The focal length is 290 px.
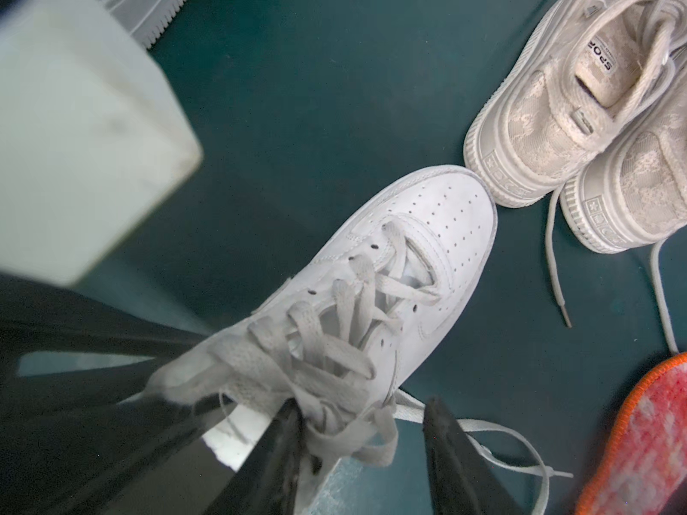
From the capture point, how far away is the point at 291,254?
0.212 m

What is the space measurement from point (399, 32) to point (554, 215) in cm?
19.9

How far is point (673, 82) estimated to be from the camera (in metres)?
0.200

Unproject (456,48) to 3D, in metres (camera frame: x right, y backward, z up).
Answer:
(0.100, -0.250, 0.172)

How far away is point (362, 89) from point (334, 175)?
73 mm

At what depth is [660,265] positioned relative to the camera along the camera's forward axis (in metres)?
0.259

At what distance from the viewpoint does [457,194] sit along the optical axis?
180mm

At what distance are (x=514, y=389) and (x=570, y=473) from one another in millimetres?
78

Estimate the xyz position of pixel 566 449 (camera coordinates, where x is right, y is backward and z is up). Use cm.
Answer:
(17.9, -22.8, -14.4)

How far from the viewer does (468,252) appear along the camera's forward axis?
0.175 meters

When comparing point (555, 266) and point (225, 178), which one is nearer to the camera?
point (225, 178)

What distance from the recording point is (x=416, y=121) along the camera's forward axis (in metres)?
0.237

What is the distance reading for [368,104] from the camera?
9.16 inches

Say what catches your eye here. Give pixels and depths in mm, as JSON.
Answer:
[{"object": "beige sneaker", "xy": [530, 146], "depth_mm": 187}]

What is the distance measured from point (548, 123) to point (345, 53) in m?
0.160

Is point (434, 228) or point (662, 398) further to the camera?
point (662, 398)

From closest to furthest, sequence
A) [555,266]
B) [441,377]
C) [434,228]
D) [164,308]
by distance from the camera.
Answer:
[434,228] → [164,308] → [441,377] → [555,266]

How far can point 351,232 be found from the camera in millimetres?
167
